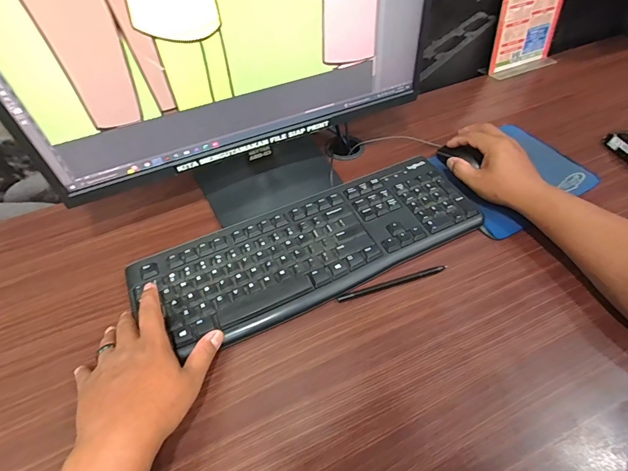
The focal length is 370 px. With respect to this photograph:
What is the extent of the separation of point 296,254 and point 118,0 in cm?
30.5

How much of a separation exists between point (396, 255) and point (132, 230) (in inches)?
14.30

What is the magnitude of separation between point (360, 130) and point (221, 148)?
249mm

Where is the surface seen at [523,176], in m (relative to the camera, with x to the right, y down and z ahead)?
(0.264, -0.074, 0.461)

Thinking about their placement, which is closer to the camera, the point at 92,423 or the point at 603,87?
the point at 92,423

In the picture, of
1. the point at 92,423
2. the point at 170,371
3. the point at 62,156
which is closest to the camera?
the point at 92,423

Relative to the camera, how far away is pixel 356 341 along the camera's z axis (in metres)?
0.40

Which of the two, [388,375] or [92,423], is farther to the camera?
[388,375]

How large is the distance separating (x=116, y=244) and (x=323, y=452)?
1.227 ft

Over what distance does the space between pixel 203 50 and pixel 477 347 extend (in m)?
0.43

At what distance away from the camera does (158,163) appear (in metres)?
0.47

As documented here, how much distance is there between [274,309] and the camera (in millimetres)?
423

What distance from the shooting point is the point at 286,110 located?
497mm

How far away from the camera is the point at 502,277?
44.2 cm

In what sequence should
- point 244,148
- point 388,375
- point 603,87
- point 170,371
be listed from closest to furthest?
point 170,371 → point 388,375 → point 244,148 → point 603,87

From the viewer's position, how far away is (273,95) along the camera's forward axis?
476 mm

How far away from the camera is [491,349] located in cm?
39.1

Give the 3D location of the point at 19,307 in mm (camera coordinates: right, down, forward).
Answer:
(-355, 87, 465)

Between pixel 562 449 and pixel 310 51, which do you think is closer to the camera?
pixel 562 449

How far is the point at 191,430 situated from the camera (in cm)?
36.2

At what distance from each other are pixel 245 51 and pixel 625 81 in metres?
0.74

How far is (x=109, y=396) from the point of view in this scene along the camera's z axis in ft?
1.02

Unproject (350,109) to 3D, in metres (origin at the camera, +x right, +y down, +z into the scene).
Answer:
(0.054, -0.184, 0.541)
